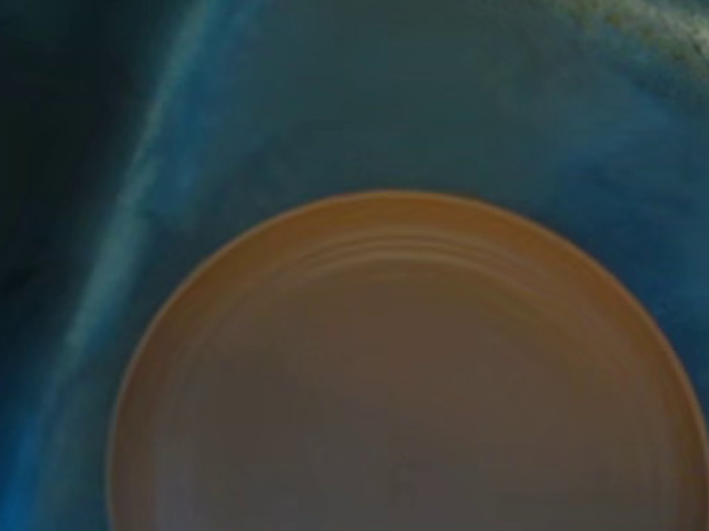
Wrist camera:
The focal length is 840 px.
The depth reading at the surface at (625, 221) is 27.7 centimetres.
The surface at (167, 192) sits 31.0 centimetres from the camera.
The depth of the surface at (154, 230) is 31.1 centimetres.
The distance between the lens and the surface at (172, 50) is 30.1 centimetres.
